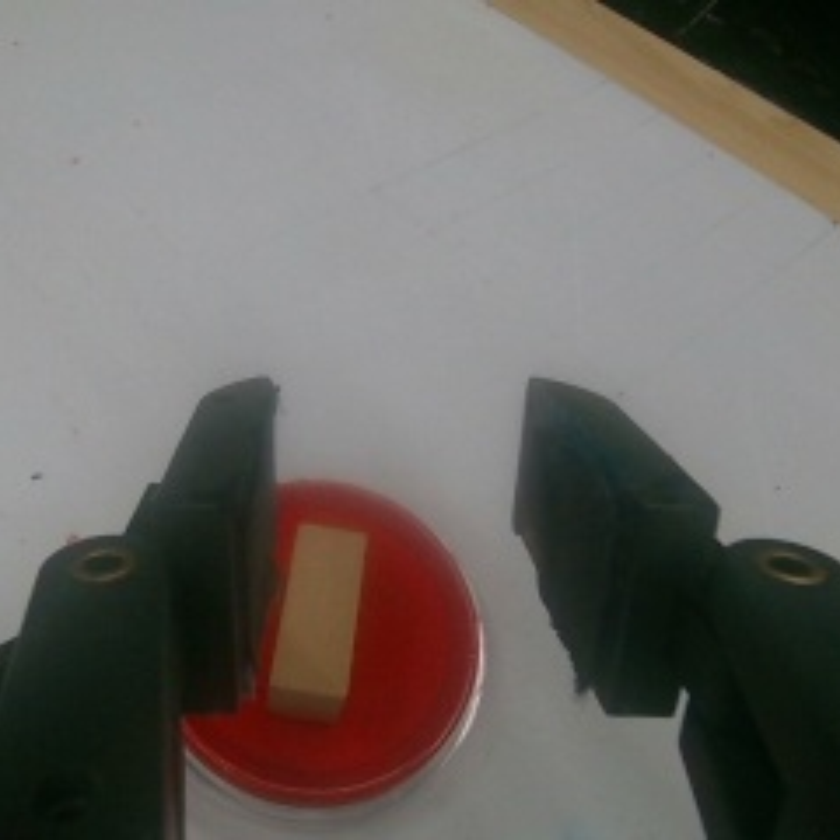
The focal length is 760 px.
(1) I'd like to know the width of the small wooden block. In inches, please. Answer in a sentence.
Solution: The width of the small wooden block is 0.6 in.
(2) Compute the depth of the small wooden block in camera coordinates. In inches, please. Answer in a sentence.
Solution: The camera's distance to the small wooden block comes out to 5.9 in.
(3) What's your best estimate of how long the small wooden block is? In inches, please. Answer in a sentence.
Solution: The actual length of the small wooden block is close to 1.5 in.
